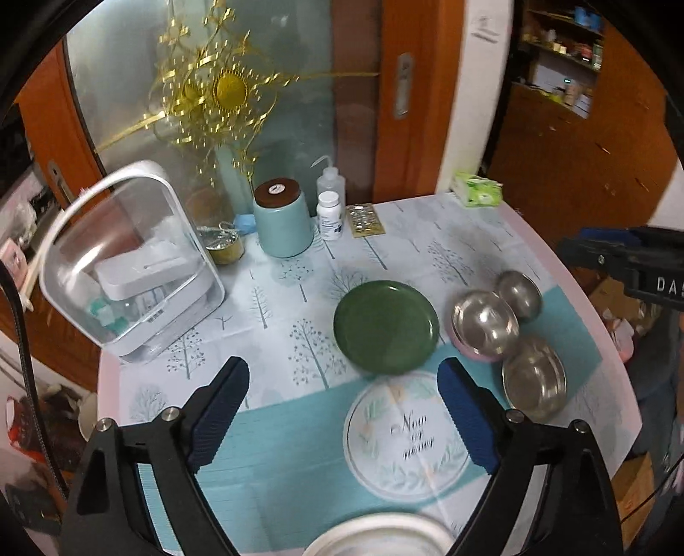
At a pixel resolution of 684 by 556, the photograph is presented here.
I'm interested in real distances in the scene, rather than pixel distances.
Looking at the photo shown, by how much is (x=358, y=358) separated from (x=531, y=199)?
2.031 meters

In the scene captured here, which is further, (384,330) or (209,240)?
(209,240)

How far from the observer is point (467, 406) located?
8.0cm

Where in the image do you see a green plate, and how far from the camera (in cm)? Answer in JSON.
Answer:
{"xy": [386, 327], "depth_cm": 43.4}

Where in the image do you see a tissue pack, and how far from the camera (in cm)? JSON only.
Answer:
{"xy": [477, 190], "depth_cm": 61.8}

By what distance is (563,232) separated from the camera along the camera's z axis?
135.6 cm

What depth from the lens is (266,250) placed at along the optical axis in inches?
20.29

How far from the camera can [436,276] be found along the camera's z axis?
1.650ft

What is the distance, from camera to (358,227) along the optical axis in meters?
0.575

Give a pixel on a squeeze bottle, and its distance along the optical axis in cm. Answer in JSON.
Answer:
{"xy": [331, 182], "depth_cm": 50.8}

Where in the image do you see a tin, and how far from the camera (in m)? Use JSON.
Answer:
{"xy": [225, 246], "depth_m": 0.490}

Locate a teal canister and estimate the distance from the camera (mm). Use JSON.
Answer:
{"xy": [284, 220], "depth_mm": 454}

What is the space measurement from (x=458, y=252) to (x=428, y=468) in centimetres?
43.7

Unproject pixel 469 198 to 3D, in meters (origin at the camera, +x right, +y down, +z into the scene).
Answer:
(0.348, -0.246, 0.619)

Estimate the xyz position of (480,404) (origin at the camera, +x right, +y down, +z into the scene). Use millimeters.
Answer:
(48, 39, 74)

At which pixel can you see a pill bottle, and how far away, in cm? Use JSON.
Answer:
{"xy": [330, 214], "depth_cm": 50.0}

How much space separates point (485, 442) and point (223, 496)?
399 mm

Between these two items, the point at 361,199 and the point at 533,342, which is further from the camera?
the point at 361,199

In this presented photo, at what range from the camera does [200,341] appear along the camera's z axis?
1.380ft

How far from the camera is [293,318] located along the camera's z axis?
1.475ft

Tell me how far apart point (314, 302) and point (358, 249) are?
154 millimetres

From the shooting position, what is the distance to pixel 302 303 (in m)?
0.468

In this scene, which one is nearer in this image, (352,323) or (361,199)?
(352,323)
